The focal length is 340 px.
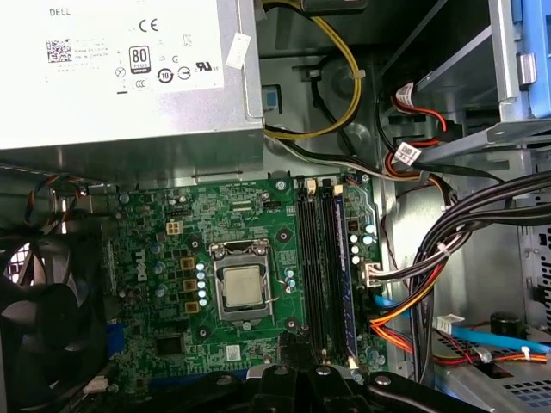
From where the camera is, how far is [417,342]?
0.785ft

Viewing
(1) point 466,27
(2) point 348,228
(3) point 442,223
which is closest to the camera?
(1) point 466,27

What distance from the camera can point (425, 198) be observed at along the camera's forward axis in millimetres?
307

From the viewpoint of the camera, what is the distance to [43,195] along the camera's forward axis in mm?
216

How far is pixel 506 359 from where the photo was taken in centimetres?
23.5

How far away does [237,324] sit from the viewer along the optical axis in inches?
11.12

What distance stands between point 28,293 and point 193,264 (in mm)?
120

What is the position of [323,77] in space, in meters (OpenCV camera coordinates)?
(0.042, -0.119, 0.302)

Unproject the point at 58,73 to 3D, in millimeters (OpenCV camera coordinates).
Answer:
(-93, -59, 144)

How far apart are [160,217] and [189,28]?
17.2 centimetres

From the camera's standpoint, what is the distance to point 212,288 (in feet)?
0.93

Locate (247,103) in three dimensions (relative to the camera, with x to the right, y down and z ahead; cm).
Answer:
(-1.2, -4.6, 14.7)

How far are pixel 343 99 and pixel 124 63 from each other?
0.20 m

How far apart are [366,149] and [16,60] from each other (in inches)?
9.76

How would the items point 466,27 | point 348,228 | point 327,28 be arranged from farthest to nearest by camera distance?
point 348,228 → point 327,28 → point 466,27

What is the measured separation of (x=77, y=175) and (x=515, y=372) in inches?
12.55

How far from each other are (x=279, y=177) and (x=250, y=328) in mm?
129

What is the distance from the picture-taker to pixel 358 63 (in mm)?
300

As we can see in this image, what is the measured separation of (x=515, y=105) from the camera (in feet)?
0.49

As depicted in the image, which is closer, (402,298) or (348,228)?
(348,228)

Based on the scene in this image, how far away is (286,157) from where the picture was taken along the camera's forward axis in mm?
297

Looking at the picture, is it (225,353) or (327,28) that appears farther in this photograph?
(225,353)

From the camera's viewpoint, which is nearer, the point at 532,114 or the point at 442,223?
the point at 532,114
